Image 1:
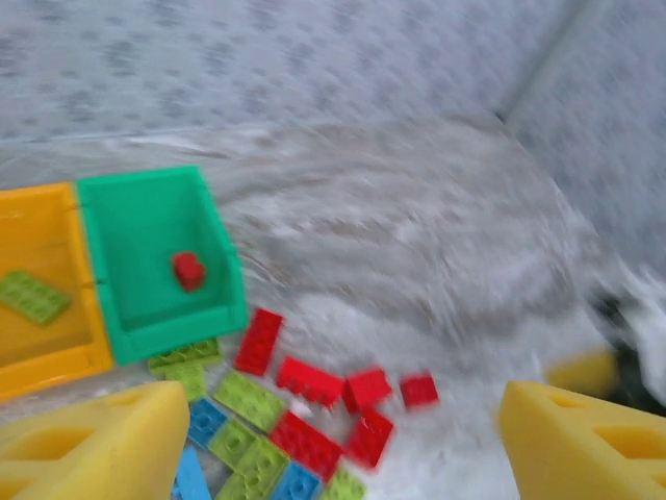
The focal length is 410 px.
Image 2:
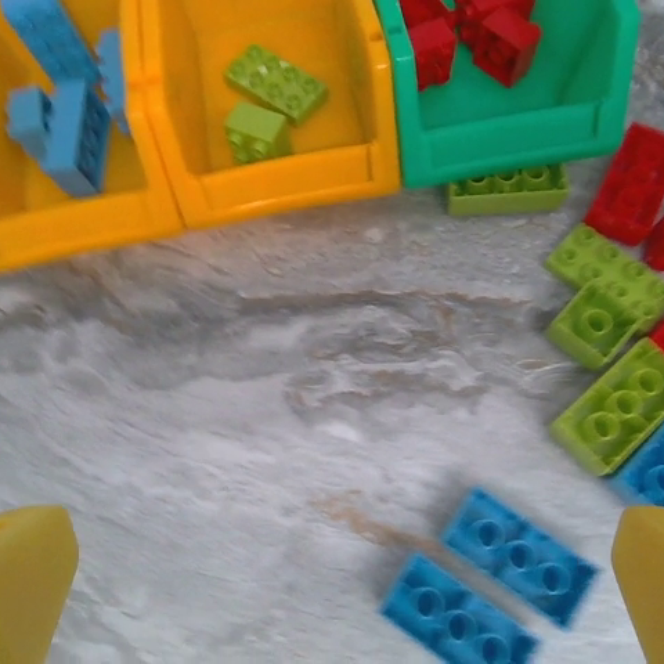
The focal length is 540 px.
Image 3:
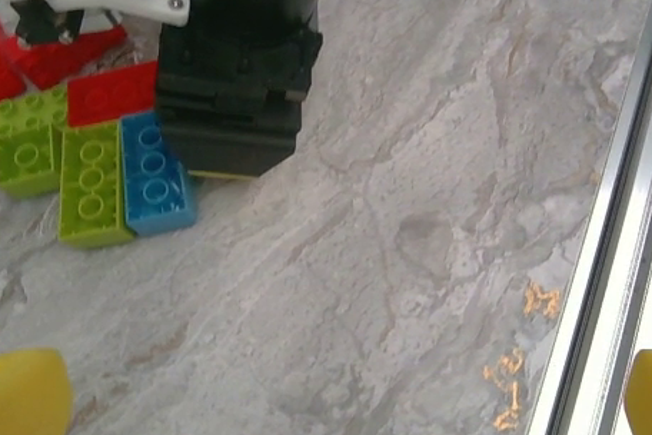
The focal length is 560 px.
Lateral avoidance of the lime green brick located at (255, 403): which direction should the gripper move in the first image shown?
Right.

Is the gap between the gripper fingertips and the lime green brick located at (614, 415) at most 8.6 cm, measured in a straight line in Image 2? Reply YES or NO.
NO.

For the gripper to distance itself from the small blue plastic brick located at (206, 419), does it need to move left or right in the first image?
Right.

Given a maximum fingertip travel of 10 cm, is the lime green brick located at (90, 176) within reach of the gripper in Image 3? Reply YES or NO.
NO.

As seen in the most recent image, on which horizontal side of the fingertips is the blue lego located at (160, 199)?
Left.

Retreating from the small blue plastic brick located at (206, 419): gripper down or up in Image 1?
Up.

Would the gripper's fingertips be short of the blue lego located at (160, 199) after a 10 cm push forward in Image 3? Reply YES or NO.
YES.

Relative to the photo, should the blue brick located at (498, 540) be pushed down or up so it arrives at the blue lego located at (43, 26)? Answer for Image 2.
Up.

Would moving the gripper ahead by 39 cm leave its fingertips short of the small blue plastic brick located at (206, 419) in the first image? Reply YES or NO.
NO.

